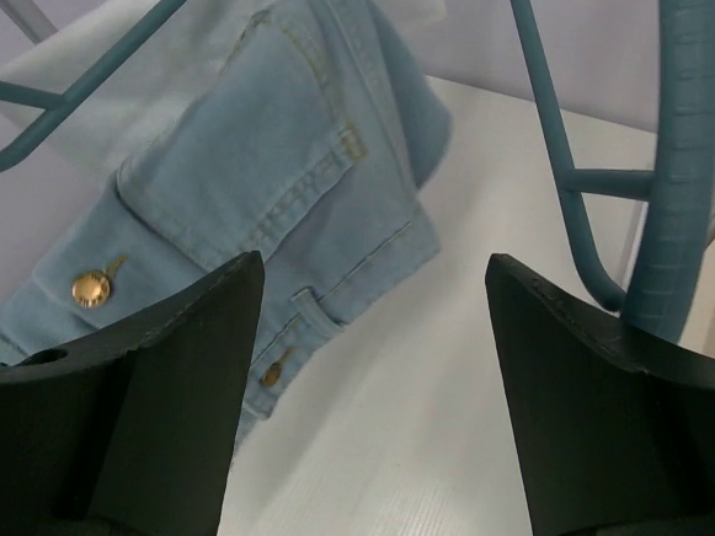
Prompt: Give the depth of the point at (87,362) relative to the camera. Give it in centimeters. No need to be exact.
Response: The distance between the lens and the point at (87,362) is 7cm.

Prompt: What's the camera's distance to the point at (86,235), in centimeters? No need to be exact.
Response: The point at (86,235) is at a depth of 25cm.

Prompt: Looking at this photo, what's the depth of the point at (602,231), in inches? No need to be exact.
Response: The distance from the camera to the point at (602,231) is 23in.

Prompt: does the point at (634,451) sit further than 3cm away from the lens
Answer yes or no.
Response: Yes.

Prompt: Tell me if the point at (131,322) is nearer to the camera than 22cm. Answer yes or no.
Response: Yes.

